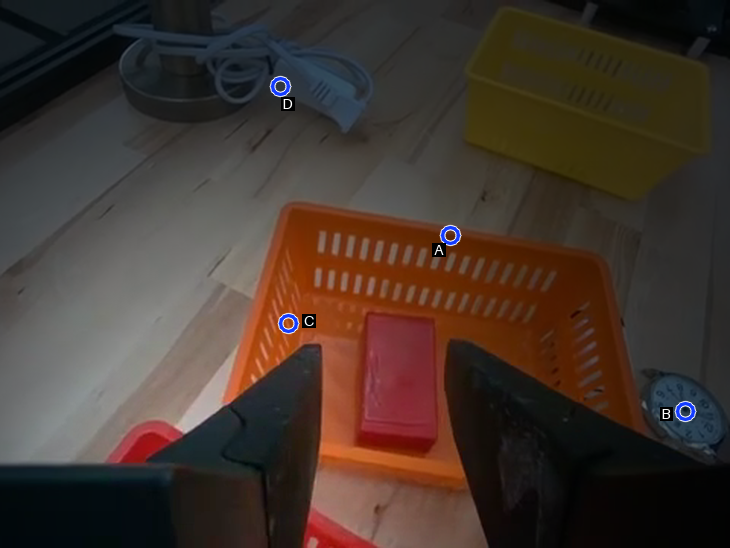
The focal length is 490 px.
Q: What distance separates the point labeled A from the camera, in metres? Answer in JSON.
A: {"result_m": 0.236}
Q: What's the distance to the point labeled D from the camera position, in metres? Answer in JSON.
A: {"result_m": 0.349}
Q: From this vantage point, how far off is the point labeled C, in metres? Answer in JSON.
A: {"result_m": 0.238}
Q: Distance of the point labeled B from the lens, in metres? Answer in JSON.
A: {"result_m": 0.249}
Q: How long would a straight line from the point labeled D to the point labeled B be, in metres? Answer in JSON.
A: {"result_m": 0.315}
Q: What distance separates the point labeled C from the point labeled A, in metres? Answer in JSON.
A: {"result_m": 0.089}
